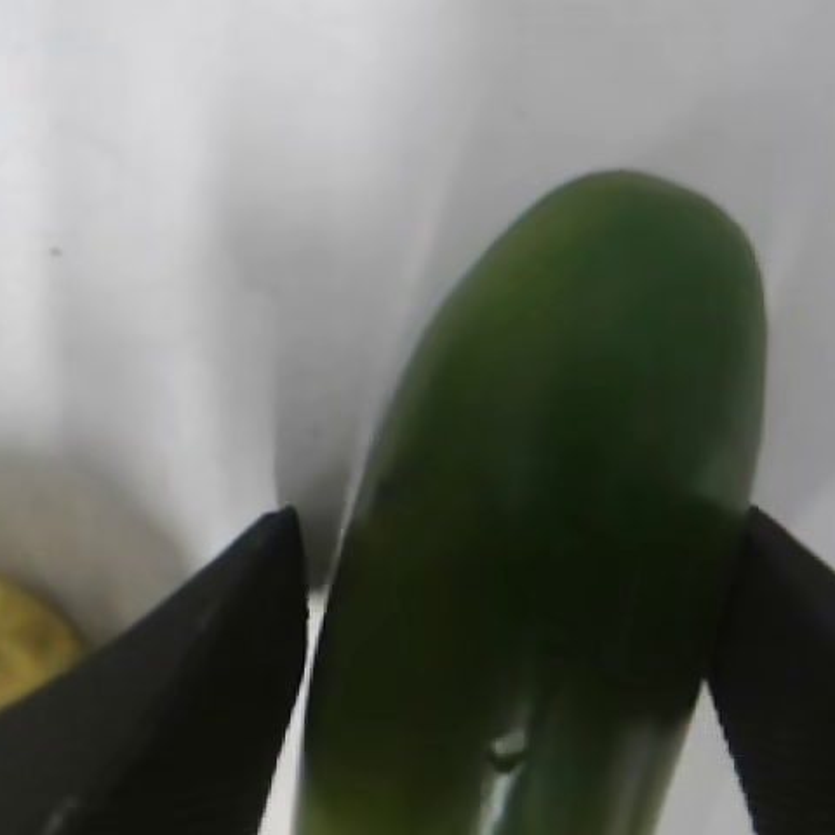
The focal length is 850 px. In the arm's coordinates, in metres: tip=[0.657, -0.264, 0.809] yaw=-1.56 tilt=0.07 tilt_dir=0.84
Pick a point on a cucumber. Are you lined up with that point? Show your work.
Cucumber: at (552, 524)
Where the gripper would land: (503, 565)
Error right in the picture: about 0.006 m
Error up in the picture: about 0.019 m
Picture right, in the arm's axes = (cos(yaw), sin(yaw)) = (cos(-1.56), sin(-1.56)) = (0.011, -1.000)
Picture up, in the arm's axes = (-sin(yaw), cos(yaw)) = (1.000, 0.011)
Move = error right * picture right + error up * picture up = 0.006 * (0.011, -1.000) + 0.019 * (1.000, 0.011) = (0.019, -0.006) m
Goal = tip + move = (0.657, -0.264) + (0.019, -0.006) = (0.676, -0.270) m
Distance to move = sqrt(0.019^2 + (-0.006)^2) = 0.01992 m
Lined up (within 0.02 m)? 0.01992 < 0.02, so yes
